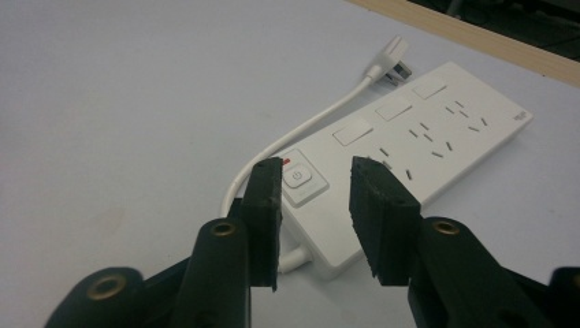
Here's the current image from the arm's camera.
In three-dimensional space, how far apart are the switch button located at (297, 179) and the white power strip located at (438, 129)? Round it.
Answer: Approximately 12 cm.
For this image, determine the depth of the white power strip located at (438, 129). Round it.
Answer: Approximately 23 cm.
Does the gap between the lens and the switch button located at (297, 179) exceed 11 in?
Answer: No.
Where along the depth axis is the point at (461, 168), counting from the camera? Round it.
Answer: Approximately 20 cm.
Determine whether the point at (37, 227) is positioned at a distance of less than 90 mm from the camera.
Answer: No.
